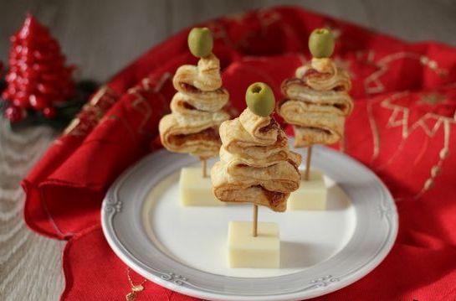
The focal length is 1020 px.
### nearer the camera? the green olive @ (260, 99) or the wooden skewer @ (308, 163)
The green olive is nearer.

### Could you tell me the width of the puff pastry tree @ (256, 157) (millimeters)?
I'd estimate 51mm.

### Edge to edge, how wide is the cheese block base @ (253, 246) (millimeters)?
It's about 36mm across.

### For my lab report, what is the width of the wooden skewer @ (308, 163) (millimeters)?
3mm or so.

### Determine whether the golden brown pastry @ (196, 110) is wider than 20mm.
Yes.

